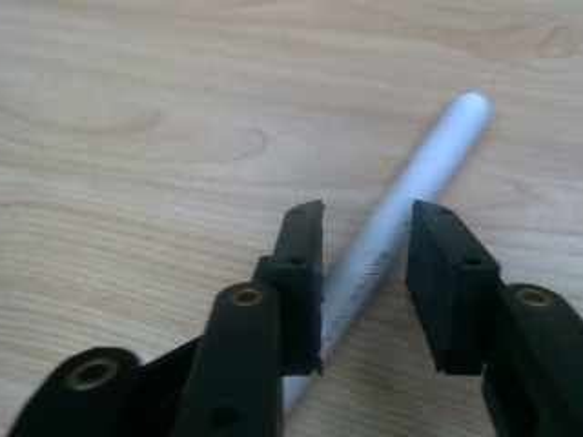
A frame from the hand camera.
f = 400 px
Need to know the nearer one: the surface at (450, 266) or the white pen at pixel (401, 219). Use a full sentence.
Between the surface at (450, 266) and the white pen at pixel (401, 219), the one closer to the camera is the surface at (450, 266).
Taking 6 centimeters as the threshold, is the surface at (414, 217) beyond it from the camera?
Yes.
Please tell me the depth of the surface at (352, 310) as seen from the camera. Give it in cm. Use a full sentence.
Looking through the camera, the surface at (352, 310) is about 10.7 centimeters away.
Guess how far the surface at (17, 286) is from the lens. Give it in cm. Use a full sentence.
From the lens, the surface at (17, 286) is about 13.5 centimeters away.
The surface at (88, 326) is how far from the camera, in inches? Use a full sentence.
Measured from the camera, the surface at (88, 326) is 4.9 inches away.
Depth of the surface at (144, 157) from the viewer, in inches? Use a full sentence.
From the viewpoint of this photo, the surface at (144, 157) is 5.6 inches away.
